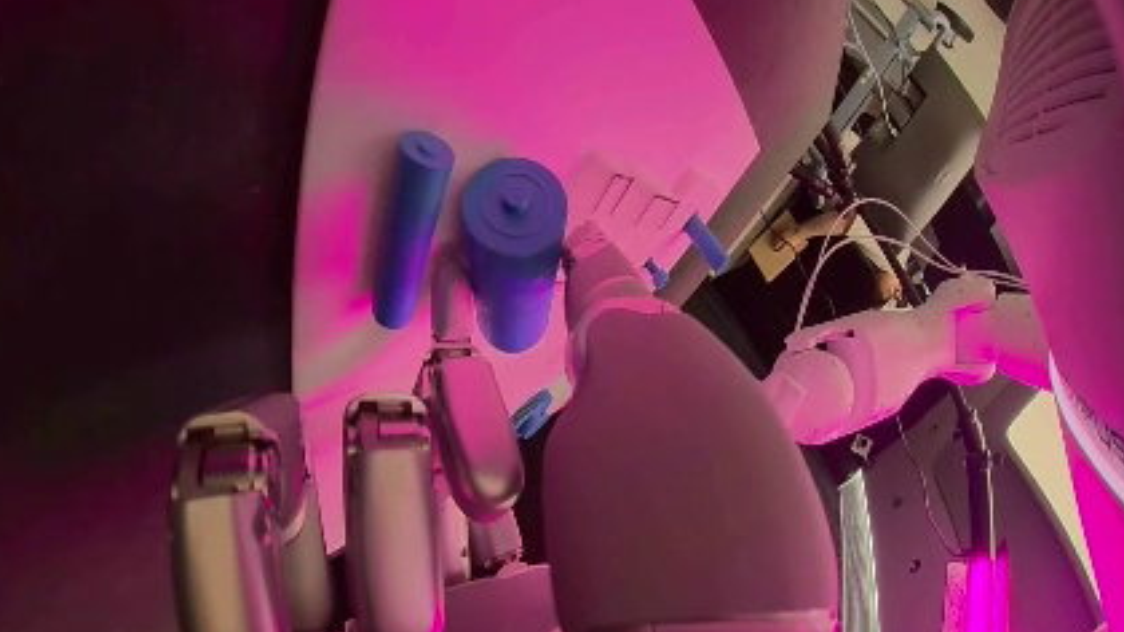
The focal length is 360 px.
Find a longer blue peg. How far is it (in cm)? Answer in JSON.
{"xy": [410, 228], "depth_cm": 8.8}
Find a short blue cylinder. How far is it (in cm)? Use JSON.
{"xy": [515, 253], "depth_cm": 11.1}
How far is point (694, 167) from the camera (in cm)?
22.1
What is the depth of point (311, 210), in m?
0.080
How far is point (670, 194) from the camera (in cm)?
17.8
